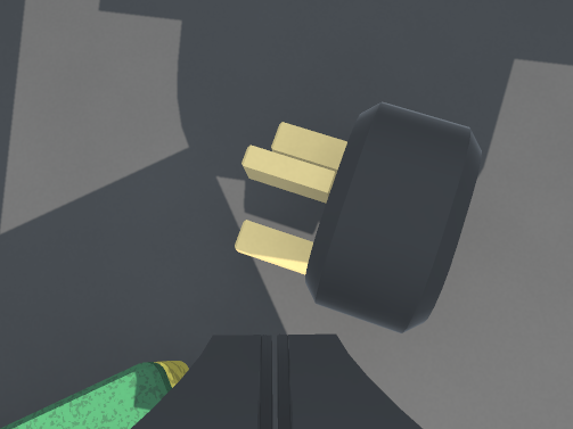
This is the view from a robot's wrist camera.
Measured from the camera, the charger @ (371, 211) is 9.9 centimeters away.
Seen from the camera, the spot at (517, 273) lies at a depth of 12.7 centimeters.
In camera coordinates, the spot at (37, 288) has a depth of 13.4 centimeters.
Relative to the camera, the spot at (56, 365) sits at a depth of 13.0 centimeters.
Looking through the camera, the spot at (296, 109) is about 13.9 centimeters away.
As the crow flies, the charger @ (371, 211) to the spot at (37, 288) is 7.8 centimeters.
